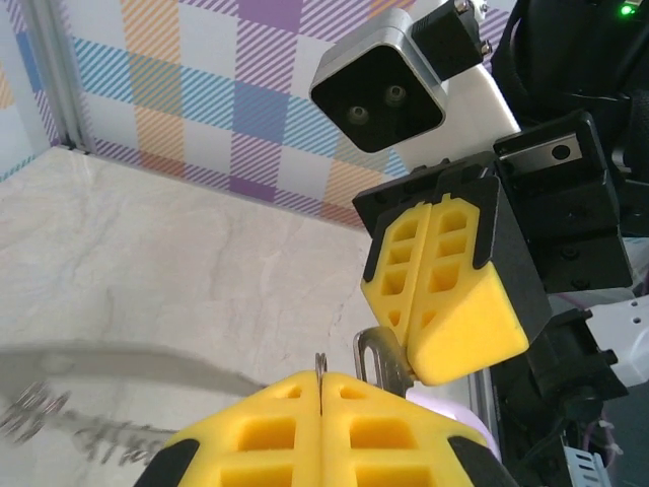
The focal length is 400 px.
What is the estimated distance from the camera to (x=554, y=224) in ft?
0.51

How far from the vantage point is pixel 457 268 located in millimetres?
128

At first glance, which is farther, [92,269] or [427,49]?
[92,269]

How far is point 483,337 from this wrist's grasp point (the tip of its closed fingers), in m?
0.06

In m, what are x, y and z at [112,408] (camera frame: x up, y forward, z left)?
(-0.162, 0.390, 0.204)

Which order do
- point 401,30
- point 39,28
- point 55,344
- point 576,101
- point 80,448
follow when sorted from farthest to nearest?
point 39,28 → point 55,344 → point 80,448 → point 576,101 → point 401,30

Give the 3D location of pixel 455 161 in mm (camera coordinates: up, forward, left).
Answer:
(35, 168, -58)

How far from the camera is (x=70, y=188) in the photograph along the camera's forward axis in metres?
0.60

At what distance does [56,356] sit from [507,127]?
46.7cm

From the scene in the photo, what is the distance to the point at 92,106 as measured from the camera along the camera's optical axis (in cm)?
68.9

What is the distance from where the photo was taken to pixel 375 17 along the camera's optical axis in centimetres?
14.6

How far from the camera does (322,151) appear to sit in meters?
0.66

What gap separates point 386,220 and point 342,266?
42.7 centimetres

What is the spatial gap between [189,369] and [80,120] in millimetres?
528

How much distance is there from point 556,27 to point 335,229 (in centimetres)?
48.6

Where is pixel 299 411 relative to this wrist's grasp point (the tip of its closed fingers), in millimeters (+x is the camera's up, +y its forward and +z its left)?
(5, -21, 4)

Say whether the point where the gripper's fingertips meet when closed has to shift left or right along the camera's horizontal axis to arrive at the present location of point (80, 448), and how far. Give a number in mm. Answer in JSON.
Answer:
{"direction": "left", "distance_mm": 218}

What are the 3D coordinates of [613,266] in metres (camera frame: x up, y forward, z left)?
(-0.008, 0.150, -0.112)

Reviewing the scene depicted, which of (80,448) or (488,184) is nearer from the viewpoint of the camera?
(488,184)

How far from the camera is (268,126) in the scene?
2.131 ft

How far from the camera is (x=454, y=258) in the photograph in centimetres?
12.9

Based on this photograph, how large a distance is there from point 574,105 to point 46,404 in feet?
1.59

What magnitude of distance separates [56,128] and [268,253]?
45.1 centimetres

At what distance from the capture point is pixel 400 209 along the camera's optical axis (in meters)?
0.17

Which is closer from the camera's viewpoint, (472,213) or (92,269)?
(472,213)

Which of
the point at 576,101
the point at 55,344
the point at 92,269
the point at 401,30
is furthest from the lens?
the point at 92,269

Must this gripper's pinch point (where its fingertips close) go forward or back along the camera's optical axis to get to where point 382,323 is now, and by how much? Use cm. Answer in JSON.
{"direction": "forward", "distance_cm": 4.3}
